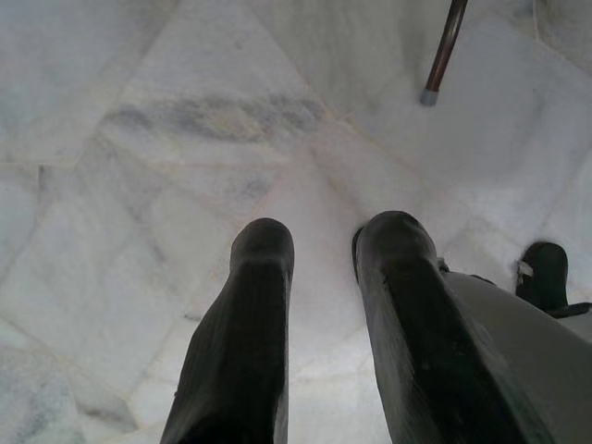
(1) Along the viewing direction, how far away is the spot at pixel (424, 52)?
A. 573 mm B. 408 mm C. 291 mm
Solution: A. 573 mm
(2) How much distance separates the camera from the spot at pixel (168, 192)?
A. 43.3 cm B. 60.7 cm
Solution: B. 60.7 cm
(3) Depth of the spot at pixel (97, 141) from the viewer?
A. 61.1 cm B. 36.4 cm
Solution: A. 61.1 cm
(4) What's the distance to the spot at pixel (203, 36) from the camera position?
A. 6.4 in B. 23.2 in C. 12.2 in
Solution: B. 23.2 in
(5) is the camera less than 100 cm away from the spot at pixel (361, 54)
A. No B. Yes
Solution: B. Yes
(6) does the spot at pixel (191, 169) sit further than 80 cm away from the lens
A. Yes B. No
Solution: B. No
